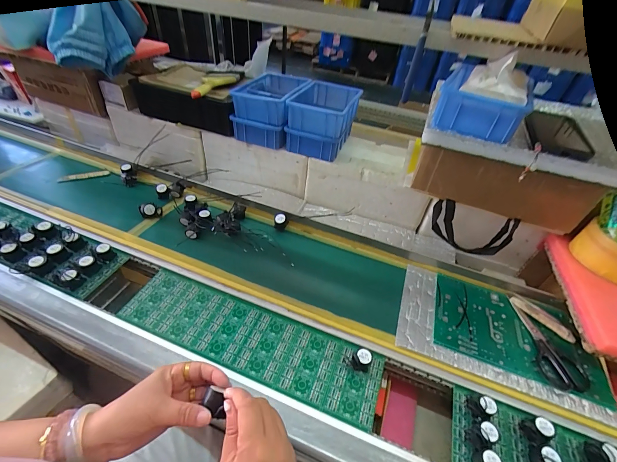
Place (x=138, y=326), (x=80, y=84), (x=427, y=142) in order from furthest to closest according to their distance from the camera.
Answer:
(x=80, y=84) > (x=427, y=142) > (x=138, y=326)

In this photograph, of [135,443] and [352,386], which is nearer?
[135,443]

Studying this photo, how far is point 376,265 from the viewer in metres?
0.578

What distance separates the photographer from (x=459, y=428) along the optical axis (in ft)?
1.262

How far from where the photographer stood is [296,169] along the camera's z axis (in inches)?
29.25

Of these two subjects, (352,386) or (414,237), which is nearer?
(352,386)

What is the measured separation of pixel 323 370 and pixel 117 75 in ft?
2.874

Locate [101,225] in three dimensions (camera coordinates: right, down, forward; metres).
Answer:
(-0.407, -0.012, 0.584)

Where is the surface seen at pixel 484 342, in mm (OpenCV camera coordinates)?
(270, 171, 455)

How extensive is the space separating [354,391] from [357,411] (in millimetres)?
25

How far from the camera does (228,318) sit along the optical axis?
1.564 ft

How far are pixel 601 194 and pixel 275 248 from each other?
55.8 centimetres

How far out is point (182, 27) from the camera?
6.908 feet

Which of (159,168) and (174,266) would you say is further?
(159,168)

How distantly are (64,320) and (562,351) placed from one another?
29.67 inches

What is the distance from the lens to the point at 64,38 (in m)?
0.642

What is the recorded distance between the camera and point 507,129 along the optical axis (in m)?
0.446

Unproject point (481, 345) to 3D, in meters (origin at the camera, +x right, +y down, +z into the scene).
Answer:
(0.262, 0.174, 0.450)

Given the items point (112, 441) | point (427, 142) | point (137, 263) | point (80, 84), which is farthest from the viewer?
point (80, 84)

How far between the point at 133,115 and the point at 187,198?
401 millimetres

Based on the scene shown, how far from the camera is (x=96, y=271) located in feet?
1.708

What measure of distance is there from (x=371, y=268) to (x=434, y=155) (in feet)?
0.783

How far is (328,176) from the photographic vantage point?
2.340 ft
